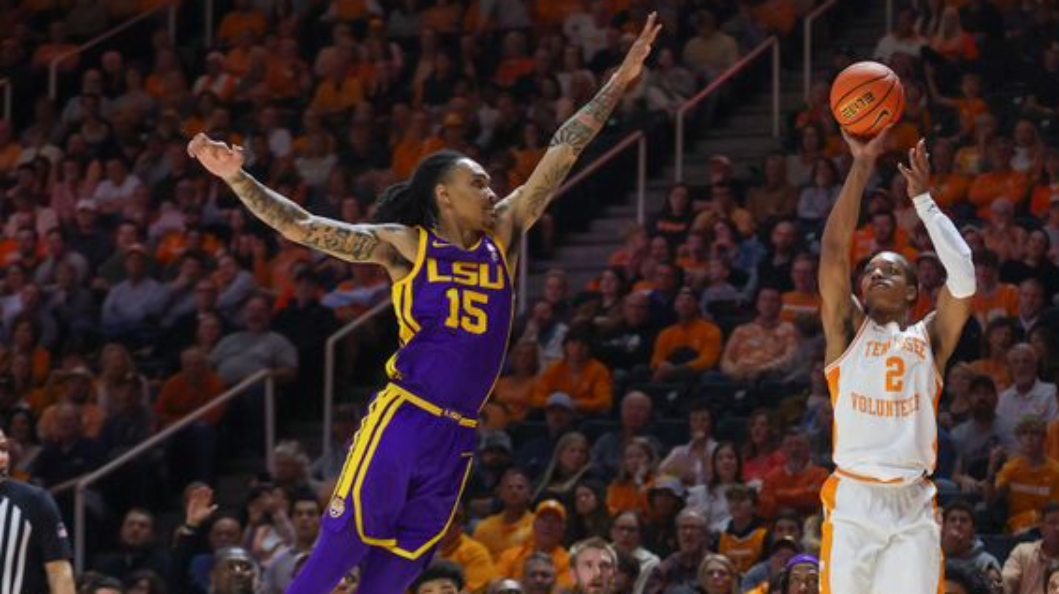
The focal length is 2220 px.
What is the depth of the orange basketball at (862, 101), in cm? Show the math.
Endpoints: (866, 60), (865, 142)
Actual size ~ 28.5 cm
Size in the image = sqrt((866 - 865)**2 + (142 - 60)**2) = 82 px
Distance from the camera = focal length * actual size / size in the image = 2220 * 28.5 / 82 = 771.6 cm
